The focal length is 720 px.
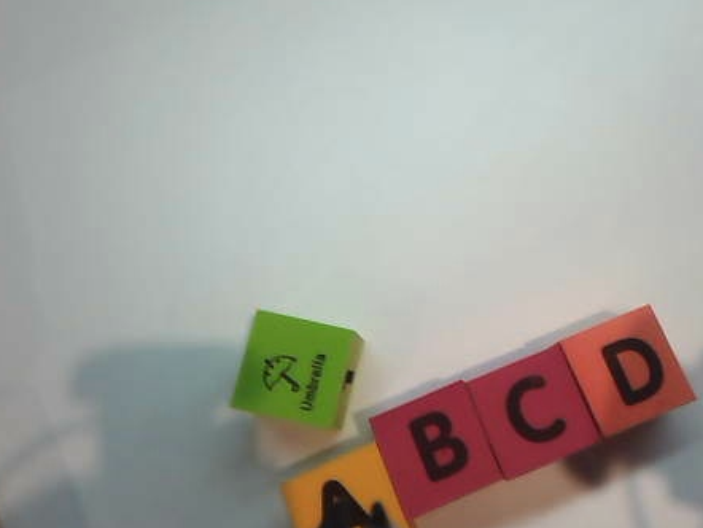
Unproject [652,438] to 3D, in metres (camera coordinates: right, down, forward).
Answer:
(0.165, 0.096, 0.386)

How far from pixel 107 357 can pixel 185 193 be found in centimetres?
10.4

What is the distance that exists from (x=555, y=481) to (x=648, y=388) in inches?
3.12

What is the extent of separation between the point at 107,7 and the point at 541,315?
33.6cm

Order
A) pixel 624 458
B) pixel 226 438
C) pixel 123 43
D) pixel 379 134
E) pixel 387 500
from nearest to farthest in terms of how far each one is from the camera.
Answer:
pixel 387 500
pixel 624 458
pixel 226 438
pixel 379 134
pixel 123 43

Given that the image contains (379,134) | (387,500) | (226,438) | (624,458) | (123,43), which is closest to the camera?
(387,500)

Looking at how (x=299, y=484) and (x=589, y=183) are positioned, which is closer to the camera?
(x=299, y=484)

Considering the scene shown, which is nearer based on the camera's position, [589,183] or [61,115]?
[589,183]

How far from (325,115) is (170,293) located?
0.14 meters

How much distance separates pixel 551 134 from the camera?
429mm

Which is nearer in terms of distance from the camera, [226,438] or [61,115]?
[226,438]

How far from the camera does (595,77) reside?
1.420 ft

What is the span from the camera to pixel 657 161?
1.371 ft

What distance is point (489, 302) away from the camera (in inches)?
16.23

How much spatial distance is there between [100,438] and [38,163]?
0.17 meters

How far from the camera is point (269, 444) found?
41.1 cm

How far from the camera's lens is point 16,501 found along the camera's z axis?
42.1 centimetres

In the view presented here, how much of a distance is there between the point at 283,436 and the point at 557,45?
0.29 m

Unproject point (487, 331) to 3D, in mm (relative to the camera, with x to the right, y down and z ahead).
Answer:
(78, 39, 409)

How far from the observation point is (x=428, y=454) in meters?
0.35

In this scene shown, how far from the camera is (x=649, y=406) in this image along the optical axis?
1.124ft

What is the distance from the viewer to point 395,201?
43.2 cm

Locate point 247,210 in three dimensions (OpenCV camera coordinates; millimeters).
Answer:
(-62, -32, 441)
